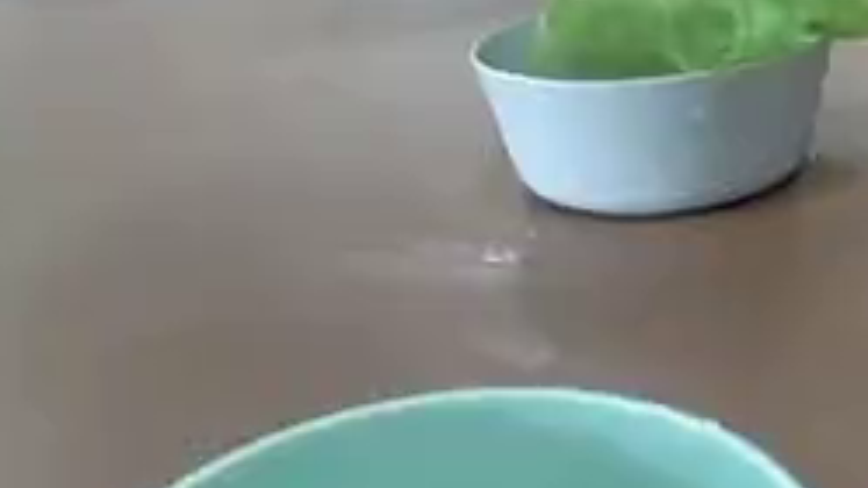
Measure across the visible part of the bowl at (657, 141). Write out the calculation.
Physical size ≈ 10.2 cm
Edges: (491, 111), (814, 138)
Size in pixels = sqrt((814 - 491)^2 + (138 - 111)^2) = 324 px
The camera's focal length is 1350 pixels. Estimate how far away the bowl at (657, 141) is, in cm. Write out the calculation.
Distance = focal length * physical size / size in pixels = 1350 * 10.2 / 324 = 42.5 cm
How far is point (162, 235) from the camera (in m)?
0.456
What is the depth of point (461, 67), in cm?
62.3
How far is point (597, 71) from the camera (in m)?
0.448
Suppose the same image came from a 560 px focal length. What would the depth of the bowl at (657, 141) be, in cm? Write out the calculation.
Distance = focal length * physical size / size in pixels = 560 * 10.2 / 324 = 17.6 cm
